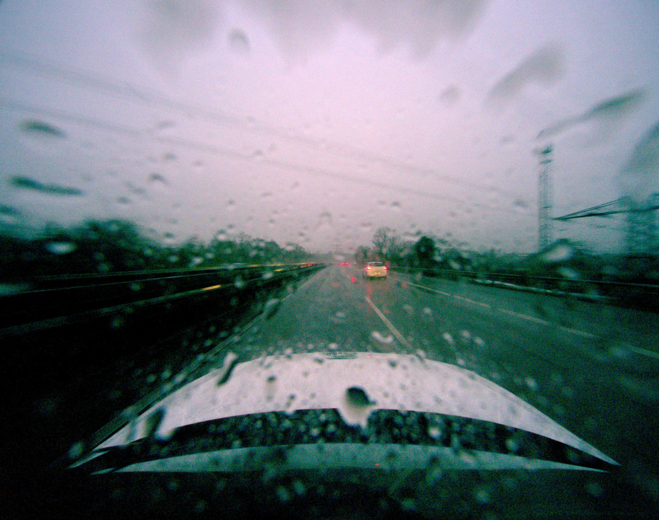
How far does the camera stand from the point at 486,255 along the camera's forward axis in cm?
3552

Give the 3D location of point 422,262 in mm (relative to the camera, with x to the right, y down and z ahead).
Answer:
(13130, 608, 36459)

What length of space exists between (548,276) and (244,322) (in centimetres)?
1288

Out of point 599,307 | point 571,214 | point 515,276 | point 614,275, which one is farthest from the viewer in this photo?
point 571,214

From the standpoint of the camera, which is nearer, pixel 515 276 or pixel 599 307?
pixel 599 307

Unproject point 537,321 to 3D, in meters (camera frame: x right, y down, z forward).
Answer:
(4.91, 1.49, 5.94)

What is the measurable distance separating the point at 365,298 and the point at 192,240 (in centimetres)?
3440

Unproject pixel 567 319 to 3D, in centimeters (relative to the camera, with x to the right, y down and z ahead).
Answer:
(588, 152, 622)

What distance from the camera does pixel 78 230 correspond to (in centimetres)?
2347

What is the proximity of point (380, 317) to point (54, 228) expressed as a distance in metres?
31.9

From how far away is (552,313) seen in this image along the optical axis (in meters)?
6.91

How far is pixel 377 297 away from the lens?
63.4 ft

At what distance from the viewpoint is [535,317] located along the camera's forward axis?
641 centimetres

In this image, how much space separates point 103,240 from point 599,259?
3580cm

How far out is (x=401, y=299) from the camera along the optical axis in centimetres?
945

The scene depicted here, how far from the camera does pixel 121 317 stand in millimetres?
3752

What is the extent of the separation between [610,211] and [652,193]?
3778 mm

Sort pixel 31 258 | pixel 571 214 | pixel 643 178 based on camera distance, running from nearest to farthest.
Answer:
1. pixel 31 258
2. pixel 643 178
3. pixel 571 214

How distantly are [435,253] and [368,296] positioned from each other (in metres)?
29.1

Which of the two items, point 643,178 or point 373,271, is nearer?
point 373,271

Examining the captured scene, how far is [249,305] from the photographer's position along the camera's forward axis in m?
8.57

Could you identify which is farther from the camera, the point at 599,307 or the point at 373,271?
the point at 373,271

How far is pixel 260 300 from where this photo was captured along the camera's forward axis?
9907mm
